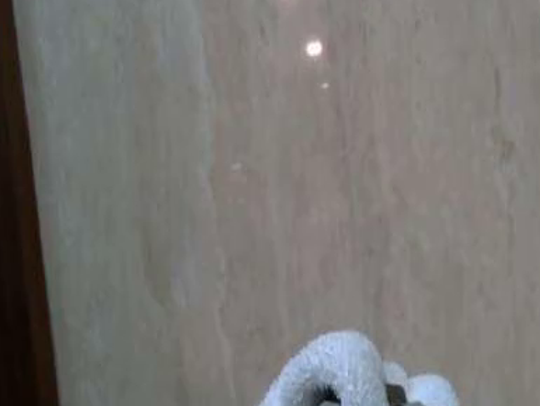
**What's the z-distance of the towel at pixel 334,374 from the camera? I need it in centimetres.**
approx. 16.1 cm

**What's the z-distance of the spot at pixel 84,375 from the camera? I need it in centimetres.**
approx. 36.9 cm

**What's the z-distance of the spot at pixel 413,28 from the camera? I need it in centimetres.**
approx. 33.1 cm

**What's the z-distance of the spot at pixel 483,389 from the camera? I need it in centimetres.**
approx. 30.4 cm

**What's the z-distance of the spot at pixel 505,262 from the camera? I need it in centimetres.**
approx. 30.6 cm

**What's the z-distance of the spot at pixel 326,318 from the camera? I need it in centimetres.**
approx. 33.2 cm

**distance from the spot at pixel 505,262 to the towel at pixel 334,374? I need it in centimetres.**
approx. 20.6 cm

